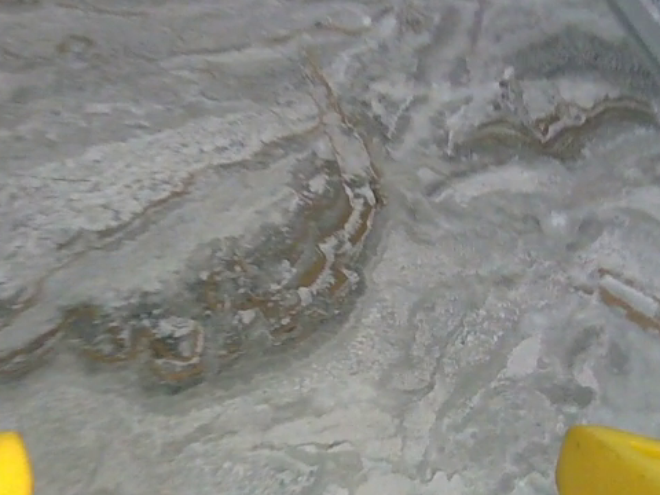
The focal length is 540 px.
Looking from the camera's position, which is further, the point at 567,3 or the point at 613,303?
the point at 567,3

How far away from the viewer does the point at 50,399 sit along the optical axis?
157 millimetres

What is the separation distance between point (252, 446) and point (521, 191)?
132 mm

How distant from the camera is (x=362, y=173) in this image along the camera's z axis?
0.20 metres

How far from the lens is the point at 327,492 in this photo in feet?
0.50

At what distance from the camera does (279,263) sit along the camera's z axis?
0.600 ft

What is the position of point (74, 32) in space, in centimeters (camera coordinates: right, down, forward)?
(-10.8, -9.2, 22.0)

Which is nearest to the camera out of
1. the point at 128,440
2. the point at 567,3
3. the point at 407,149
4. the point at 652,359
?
the point at 128,440

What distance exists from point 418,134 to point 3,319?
162 millimetres

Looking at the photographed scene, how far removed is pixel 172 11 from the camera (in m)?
0.23

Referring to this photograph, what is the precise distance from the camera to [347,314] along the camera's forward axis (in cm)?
17.7

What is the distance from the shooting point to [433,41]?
233mm

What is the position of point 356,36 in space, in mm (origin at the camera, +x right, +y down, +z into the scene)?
(11, -90, 231)

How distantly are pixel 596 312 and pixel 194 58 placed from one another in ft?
0.59

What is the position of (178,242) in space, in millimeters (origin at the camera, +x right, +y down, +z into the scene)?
(-53, -2, 183)

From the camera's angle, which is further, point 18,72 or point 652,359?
point 18,72

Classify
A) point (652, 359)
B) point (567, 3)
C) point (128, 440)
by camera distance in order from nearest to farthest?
point (128, 440), point (652, 359), point (567, 3)

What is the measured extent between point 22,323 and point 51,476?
0.161ft

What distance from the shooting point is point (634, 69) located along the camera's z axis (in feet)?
0.78

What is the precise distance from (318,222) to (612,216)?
10.8 cm

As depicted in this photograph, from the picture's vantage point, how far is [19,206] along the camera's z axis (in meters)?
0.18

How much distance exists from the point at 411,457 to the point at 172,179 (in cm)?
12.4
